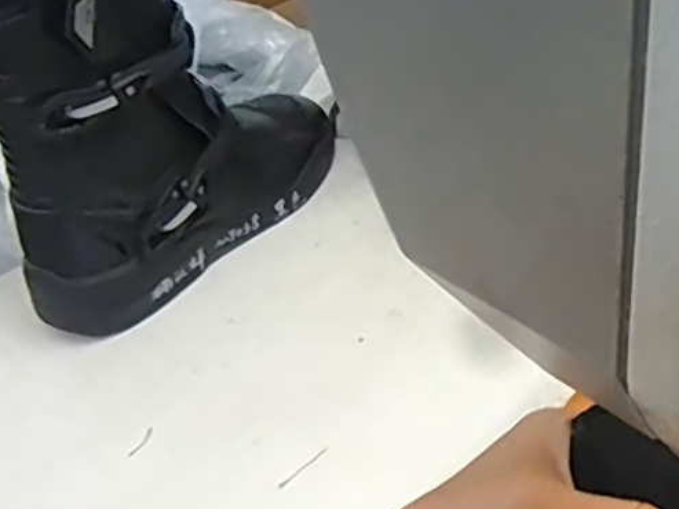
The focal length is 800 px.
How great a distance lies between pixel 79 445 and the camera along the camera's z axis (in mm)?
551

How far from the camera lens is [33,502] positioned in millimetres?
527

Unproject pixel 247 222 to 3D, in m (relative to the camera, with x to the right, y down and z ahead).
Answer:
(-0.073, -0.027, 0.682)

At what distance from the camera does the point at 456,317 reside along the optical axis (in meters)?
0.602

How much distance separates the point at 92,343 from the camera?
62.3 cm

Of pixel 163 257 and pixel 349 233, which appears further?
pixel 349 233

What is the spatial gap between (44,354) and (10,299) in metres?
0.072

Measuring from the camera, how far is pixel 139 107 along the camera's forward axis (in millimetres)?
550

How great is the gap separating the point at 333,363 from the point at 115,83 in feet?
0.770

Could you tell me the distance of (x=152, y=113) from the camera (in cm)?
55.9

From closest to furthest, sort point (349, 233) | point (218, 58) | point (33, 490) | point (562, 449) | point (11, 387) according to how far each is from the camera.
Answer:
1. point (562, 449)
2. point (33, 490)
3. point (11, 387)
4. point (349, 233)
5. point (218, 58)

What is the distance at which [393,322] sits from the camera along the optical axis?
60.9 cm

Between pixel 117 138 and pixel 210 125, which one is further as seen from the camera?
pixel 210 125

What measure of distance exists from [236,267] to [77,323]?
0.122 metres

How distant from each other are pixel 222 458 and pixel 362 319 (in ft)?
0.480

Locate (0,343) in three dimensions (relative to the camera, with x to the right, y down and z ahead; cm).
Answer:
(-24.1, 6.3, 63.3)

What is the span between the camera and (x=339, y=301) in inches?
24.73

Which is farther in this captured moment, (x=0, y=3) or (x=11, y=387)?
(x=11, y=387)

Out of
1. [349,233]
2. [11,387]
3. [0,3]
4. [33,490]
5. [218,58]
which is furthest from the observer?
[218,58]

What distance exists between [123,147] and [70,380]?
166mm

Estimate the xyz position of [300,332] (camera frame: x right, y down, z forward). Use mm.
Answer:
(-26, 57, 605)

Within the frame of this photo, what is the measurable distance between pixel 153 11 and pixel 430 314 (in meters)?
0.285

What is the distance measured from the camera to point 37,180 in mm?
552
